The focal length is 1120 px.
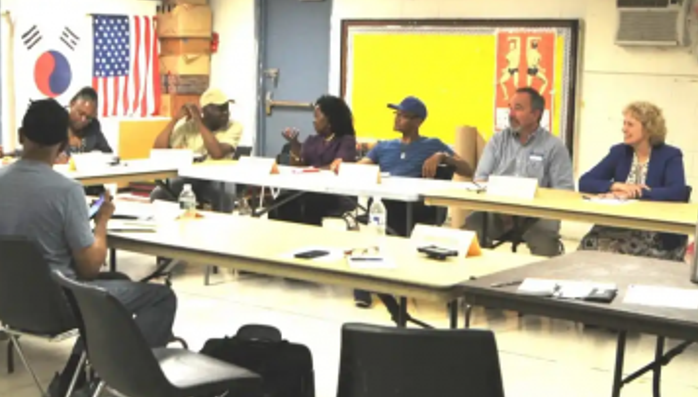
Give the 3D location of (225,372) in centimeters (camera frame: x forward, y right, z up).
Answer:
(351, -38, -54)

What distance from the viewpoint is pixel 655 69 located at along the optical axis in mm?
8506

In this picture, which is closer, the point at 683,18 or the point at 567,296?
the point at 567,296

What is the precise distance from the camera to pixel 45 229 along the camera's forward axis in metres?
4.30

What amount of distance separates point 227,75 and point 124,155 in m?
2.13

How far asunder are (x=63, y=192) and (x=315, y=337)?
73.3 inches

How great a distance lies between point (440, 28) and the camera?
9.65 meters

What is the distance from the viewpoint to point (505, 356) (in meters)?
5.44

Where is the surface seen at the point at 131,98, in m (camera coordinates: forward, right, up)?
(10.99, -2.09, 0.96)

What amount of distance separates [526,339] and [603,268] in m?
2.00

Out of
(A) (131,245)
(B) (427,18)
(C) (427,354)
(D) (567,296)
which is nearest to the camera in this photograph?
(C) (427,354)

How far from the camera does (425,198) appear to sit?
20.5 ft

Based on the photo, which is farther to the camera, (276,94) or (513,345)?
(276,94)

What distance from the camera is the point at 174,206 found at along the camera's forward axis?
5.47m

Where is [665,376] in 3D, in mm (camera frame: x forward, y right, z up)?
(5176, 1478, -831)

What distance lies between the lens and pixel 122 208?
531 centimetres

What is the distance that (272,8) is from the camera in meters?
11.0

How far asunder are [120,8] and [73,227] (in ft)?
22.7

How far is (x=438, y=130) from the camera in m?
9.77

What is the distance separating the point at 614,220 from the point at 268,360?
90.9 inches

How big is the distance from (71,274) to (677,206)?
3187mm

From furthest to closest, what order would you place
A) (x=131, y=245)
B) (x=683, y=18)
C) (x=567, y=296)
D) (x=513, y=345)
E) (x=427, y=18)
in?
(x=427, y=18)
(x=683, y=18)
(x=513, y=345)
(x=131, y=245)
(x=567, y=296)
